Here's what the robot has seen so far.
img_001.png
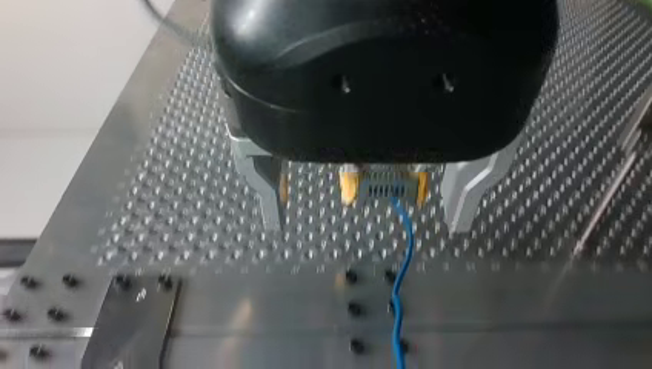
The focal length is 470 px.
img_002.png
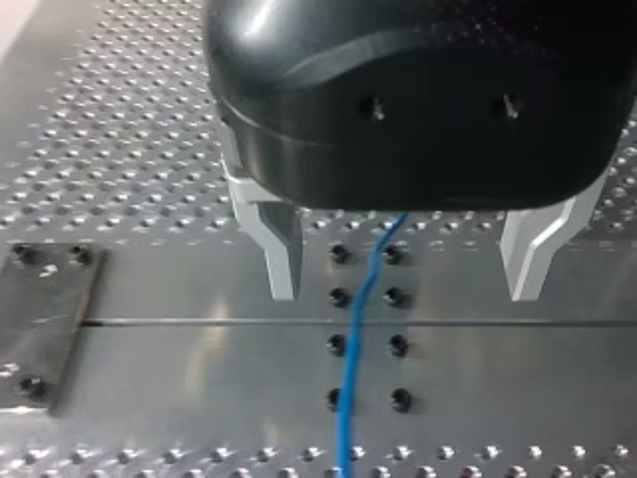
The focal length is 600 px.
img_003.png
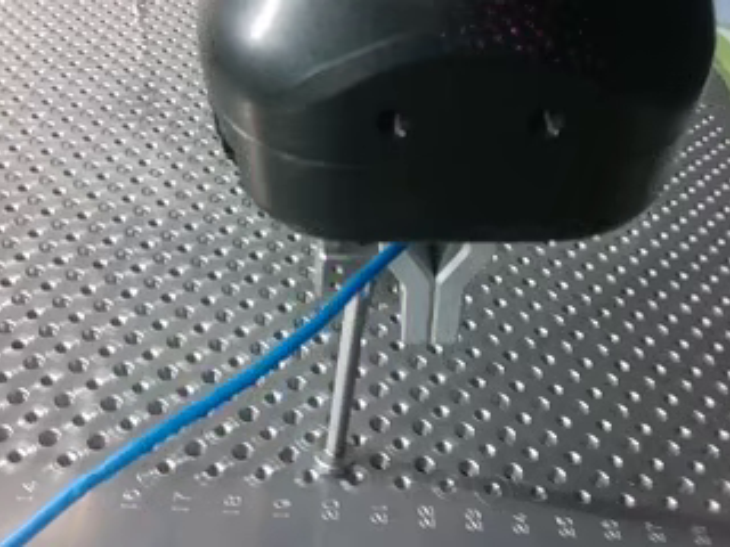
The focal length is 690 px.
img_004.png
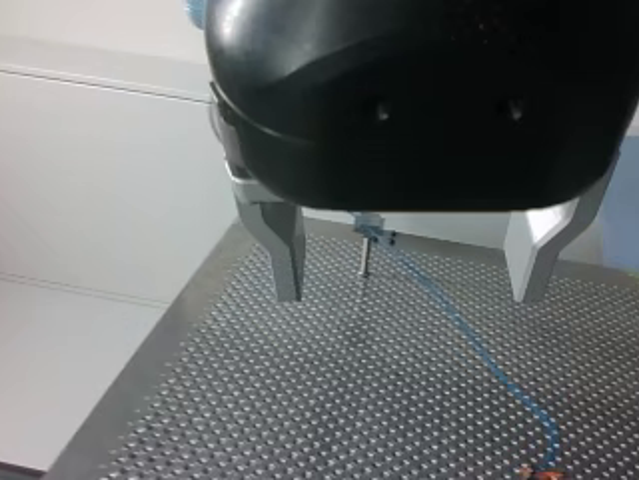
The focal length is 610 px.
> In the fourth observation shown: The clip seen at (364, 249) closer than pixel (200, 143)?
yep
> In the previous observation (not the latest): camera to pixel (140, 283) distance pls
~36.8cm
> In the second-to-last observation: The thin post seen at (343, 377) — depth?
~26.1cm
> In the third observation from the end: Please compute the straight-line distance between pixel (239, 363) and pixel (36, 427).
~9.3cm
